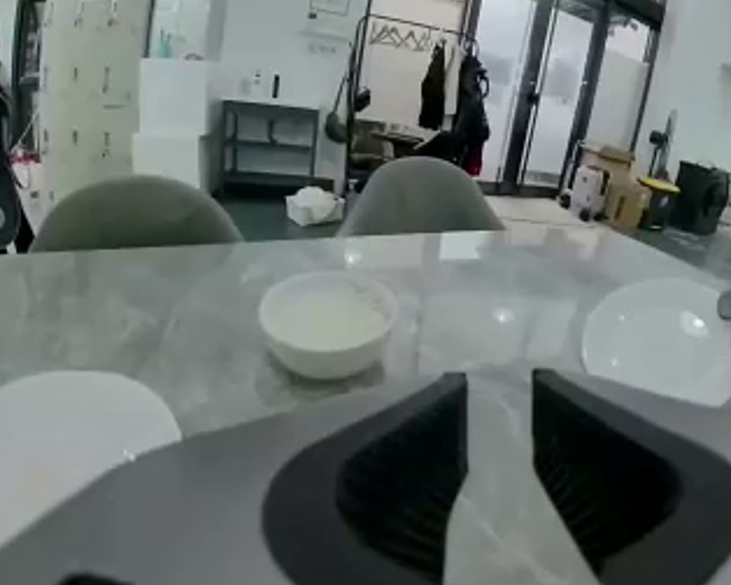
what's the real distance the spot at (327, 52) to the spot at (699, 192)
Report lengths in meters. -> 4.25 m
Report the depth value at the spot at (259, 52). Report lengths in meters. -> 2.43 m
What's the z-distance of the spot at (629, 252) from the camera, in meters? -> 0.51 m
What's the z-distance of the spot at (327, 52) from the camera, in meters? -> 2.46 m
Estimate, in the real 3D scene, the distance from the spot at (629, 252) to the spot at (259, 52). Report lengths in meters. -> 2.94 m
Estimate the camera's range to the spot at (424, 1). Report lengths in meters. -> 2.47 m
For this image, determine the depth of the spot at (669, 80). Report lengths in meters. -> 2.56 m
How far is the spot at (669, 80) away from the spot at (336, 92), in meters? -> 3.89 m
